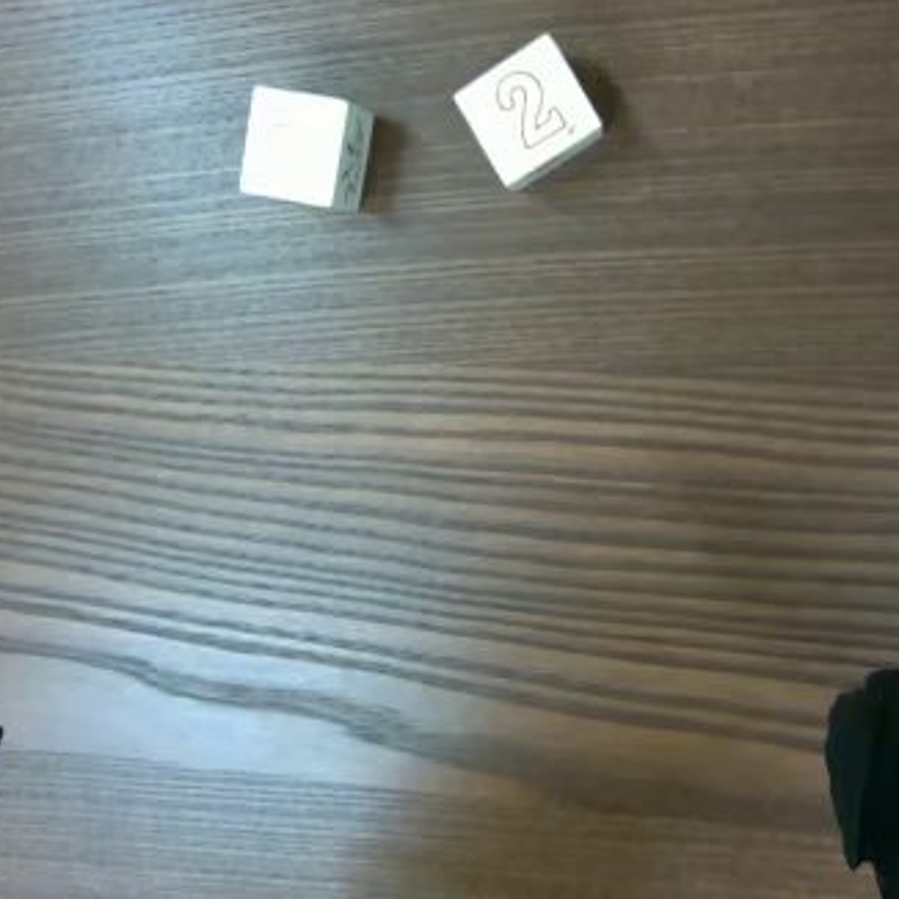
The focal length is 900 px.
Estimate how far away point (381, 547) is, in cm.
30.1
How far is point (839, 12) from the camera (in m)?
0.247
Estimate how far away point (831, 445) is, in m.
0.266
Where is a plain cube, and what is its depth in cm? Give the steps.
Location: (522, 103)
Edge pixels: (500, 64), (560, 163)
Size in pixels = √((560 − 500)² + (163 − 64)²) = 116 px
True size ≈ 3.1 cm
Depth = focal length × true size / size in pixels = 900 × 3.1 / 116 = 24.1 cm
